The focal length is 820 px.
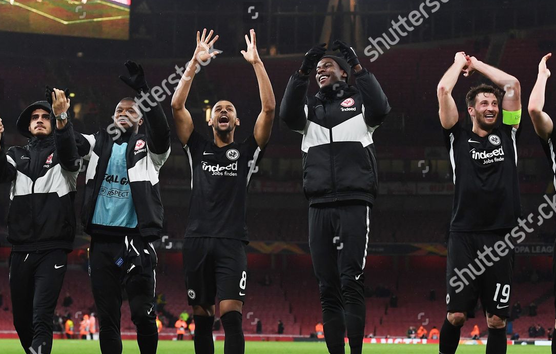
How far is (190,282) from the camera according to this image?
22.6ft

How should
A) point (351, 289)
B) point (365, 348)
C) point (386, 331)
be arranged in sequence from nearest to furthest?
point (351, 289) < point (365, 348) < point (386, 331)

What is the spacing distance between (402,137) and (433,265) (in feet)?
24.9

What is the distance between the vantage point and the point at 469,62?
715cm

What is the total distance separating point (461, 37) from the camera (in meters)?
44.0

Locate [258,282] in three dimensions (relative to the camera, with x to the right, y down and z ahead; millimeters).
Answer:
(-1116, 5880, 45665)

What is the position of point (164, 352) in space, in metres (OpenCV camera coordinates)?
(-2.88, 4.43, 20.69)

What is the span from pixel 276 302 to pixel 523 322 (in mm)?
12648

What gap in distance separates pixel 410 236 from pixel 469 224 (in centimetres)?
3843

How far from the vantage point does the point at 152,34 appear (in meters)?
44.5

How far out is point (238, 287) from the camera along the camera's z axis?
681 cm

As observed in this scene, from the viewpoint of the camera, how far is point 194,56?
729cm

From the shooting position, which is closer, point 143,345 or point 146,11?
point 143,345

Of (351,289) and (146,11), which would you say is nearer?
(351,289)

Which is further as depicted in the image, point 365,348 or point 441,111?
point 365,348

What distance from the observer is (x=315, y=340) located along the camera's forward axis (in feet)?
119

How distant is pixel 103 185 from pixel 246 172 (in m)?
1.30

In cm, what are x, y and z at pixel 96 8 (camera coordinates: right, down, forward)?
(-943, -872, 4255)

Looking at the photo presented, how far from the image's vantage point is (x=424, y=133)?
44895 mm

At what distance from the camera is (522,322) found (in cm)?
4000

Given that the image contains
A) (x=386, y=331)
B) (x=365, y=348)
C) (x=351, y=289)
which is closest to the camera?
(x=351, y=289)

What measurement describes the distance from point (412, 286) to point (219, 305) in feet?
128

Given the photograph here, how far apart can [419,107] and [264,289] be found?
13.0 metres
